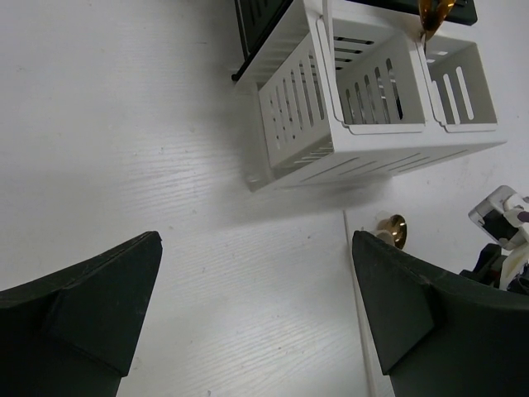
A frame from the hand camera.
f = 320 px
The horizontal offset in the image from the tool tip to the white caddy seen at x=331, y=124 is 4.5 centimeters to the right.
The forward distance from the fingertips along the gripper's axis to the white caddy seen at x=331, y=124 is 7.8 centimeters.
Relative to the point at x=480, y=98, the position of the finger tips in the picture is lower.
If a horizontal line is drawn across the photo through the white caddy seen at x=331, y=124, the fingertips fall below it.
